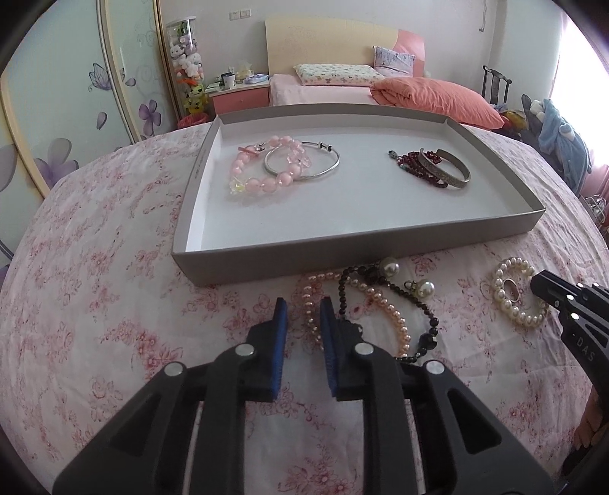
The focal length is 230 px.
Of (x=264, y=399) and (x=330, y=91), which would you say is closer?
(x=264, y=399)

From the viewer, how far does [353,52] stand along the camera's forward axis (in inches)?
56.74

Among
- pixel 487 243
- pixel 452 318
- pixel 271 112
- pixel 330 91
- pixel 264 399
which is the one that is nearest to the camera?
pixel 264 399

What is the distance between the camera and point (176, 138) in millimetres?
275

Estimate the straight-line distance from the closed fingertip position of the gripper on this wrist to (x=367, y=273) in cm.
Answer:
4.2

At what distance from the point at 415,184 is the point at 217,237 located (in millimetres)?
177

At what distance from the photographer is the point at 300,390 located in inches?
3.93

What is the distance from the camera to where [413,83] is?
2.889ft

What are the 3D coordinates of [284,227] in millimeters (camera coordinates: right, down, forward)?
(-13, -14, 162)

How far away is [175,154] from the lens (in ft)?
0.79

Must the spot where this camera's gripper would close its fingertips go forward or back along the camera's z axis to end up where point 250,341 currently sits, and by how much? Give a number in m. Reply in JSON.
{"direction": "back", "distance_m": 0.047}

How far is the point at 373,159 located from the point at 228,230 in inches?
6.09

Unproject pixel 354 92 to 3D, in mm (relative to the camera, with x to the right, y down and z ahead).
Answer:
(329, -1008, 1244)

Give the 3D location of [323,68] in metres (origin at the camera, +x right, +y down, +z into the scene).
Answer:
(0.151, -1.358, 1.378)

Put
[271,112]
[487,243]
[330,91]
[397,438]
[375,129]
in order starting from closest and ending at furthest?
[397,438] < [487,243] < [271,112] < [375,129] < [330,91]

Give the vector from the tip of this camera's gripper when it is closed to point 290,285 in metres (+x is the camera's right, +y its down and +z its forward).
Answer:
(-0.007, -0.013, 0.005)

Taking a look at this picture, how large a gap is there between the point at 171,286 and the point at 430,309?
0.16 metres

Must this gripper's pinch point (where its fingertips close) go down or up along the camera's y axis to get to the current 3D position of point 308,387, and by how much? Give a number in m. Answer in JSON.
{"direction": "down", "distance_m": 0.034}

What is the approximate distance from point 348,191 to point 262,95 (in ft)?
5.66

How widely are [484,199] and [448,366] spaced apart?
18.2 centimetres

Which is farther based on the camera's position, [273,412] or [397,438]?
[273,412]

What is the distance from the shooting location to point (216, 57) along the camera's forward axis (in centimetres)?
135.7

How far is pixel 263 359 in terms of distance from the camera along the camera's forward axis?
0.07 m

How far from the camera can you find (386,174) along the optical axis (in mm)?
201

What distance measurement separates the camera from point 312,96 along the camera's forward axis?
116.9 centimetres

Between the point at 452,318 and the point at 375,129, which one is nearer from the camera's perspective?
the point at 452,318

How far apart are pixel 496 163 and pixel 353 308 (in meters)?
0.25
